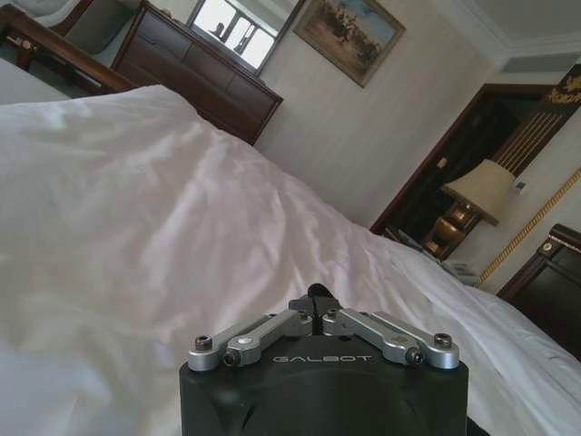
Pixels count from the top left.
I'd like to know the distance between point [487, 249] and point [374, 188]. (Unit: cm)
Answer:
about 145 centimetres
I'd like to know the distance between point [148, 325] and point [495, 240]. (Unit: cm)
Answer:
about 255 centimetres
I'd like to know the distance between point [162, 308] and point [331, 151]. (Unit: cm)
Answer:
about 325 centimetres
